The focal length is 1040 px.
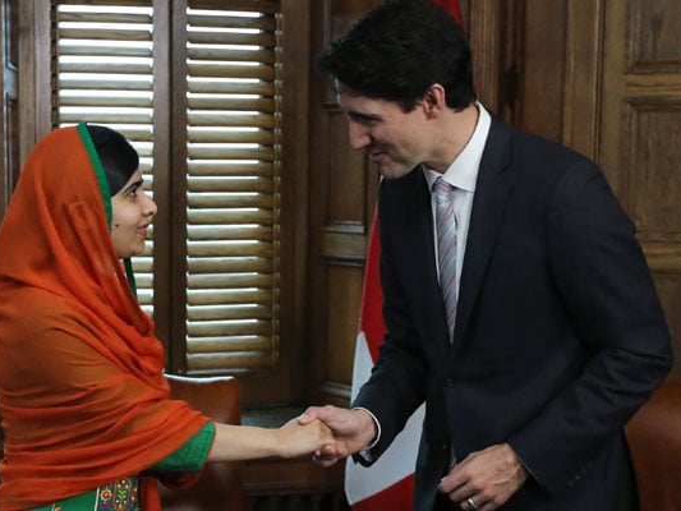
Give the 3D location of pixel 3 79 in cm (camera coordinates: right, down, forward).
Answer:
(-97, -51, 299)

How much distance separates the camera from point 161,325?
137 inches

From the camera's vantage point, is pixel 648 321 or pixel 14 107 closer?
pixel 648 321

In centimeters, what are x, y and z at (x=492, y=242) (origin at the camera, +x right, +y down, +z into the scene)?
(23, -2, 159)

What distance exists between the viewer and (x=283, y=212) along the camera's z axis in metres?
3.58

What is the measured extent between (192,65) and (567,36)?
4.02 feet

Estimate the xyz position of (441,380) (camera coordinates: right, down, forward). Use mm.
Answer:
(161, 199, 1673)

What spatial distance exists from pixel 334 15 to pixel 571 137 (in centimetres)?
90

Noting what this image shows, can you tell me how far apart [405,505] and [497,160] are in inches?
58.3

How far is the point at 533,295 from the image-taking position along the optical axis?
159cm

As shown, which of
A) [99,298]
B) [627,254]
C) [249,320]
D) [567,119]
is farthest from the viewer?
[249,320]

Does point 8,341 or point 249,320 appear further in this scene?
point 249,320

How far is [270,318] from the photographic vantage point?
3.61 metres

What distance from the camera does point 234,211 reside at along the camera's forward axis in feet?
11.6

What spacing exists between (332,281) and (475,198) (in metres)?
1.94

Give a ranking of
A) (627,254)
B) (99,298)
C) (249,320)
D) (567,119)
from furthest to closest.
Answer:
1. (249,320)
2. (567,119)
3. (99,298)
4. (627,254)

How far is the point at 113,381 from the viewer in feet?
5.89

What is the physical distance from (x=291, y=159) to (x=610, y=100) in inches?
43.3

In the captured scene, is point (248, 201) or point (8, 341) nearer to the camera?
point (8, 341)

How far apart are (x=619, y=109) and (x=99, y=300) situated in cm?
174

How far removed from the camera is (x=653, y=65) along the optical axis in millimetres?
2945

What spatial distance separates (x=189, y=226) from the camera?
3494 mm

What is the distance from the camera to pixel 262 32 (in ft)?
11.5
